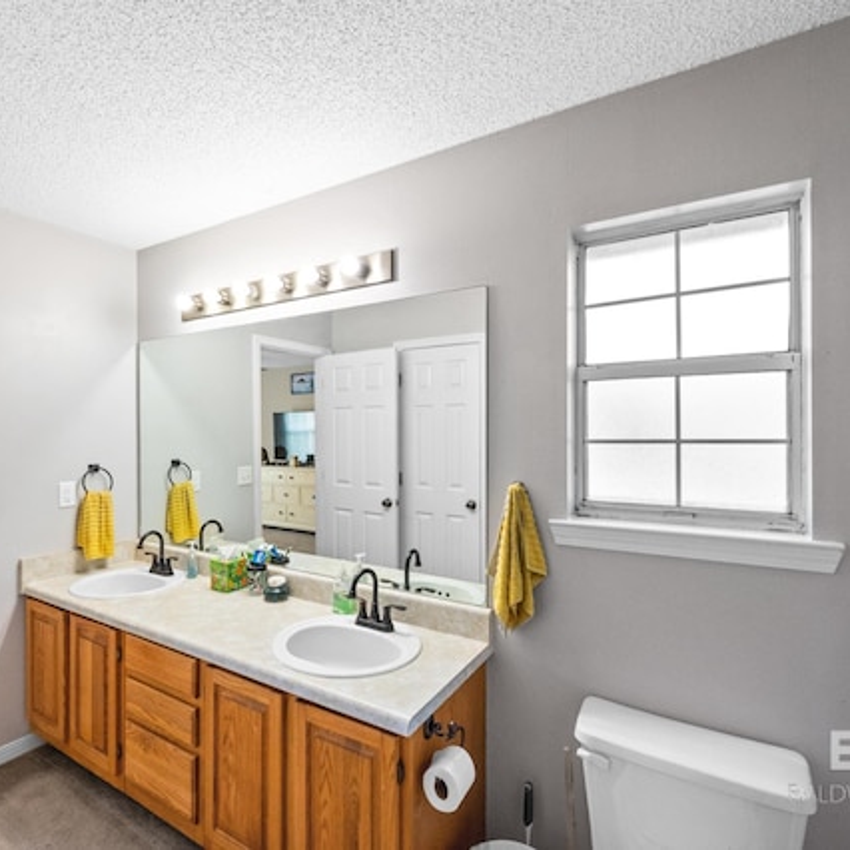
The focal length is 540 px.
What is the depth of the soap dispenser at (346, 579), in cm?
199.5
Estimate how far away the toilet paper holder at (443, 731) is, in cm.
151.3
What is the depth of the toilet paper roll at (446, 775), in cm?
137.3
